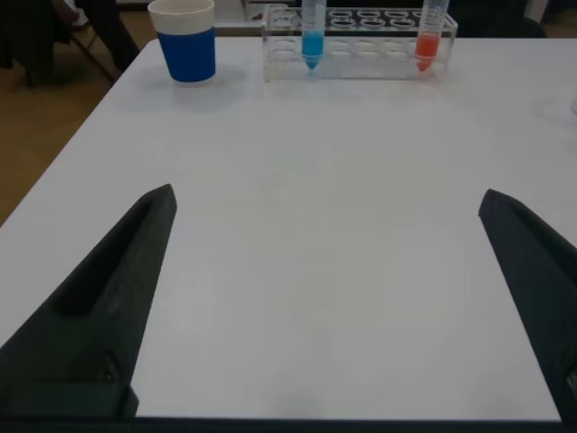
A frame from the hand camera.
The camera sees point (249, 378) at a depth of 23 cm.
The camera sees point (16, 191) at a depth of 148 cm.
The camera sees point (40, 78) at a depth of 218 cm.
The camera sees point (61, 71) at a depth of 226 cm.
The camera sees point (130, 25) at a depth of 289 cm.
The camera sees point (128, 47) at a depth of 188 cm.
